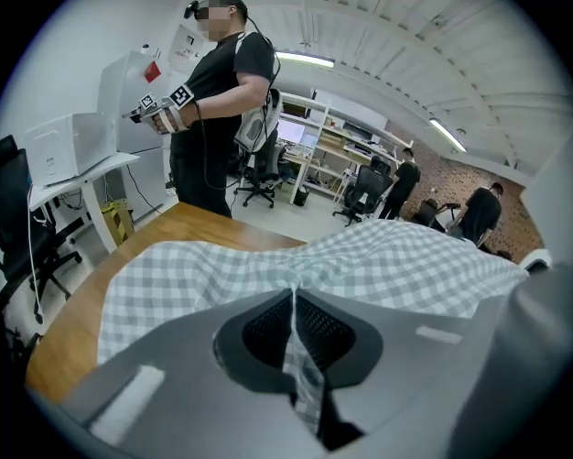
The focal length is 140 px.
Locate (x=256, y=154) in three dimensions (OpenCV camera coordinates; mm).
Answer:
(-380, -943, 1594)

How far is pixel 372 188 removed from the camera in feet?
6.124

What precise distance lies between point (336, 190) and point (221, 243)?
336.8 centimetres

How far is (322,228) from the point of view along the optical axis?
2039 millimetres

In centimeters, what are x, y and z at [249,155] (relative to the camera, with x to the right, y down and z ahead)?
(-48.7, -95.8, 163.4)

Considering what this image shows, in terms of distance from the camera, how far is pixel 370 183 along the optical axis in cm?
185.4

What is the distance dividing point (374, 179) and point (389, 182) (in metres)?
0.235

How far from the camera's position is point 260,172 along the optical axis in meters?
1.691

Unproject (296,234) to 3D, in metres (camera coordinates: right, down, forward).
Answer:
(0.122, 0.059, 1.758)

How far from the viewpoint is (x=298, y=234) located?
1775 mm

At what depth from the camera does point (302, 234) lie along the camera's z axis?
5.893 ft

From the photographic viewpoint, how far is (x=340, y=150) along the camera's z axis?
272.4 cm

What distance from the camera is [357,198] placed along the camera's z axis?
2017 millimetres

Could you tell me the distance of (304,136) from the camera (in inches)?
89.96

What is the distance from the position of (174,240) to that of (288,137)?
9.299 feet
